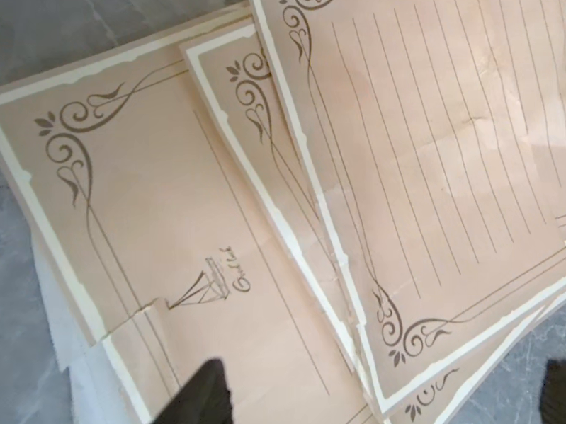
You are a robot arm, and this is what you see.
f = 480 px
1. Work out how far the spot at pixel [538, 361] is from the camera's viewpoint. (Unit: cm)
26.0cm
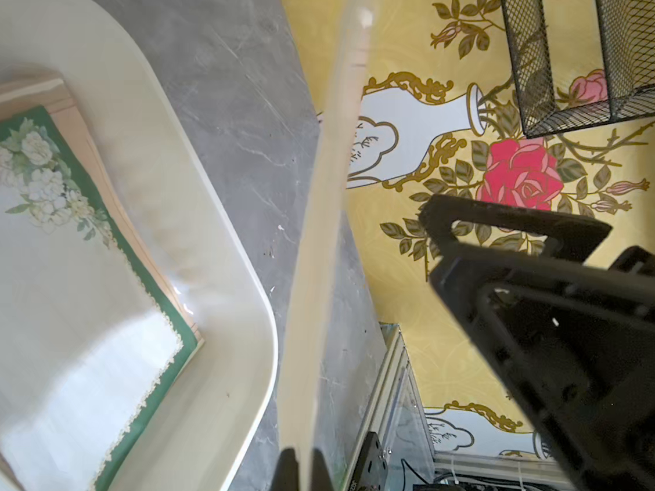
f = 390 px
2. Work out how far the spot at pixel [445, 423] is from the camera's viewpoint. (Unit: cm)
77.0cm
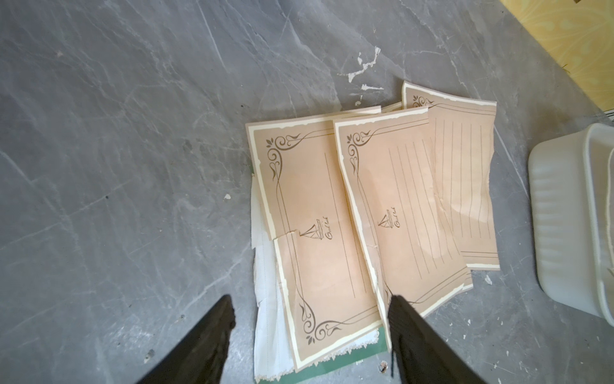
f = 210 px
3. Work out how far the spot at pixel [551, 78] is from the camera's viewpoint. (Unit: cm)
38.5cm
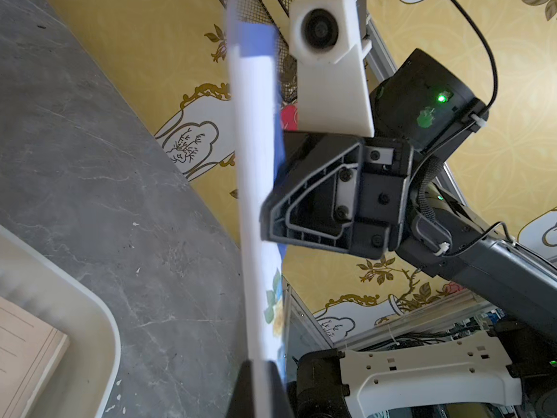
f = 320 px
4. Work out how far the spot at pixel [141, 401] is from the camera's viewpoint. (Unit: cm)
34.8cm
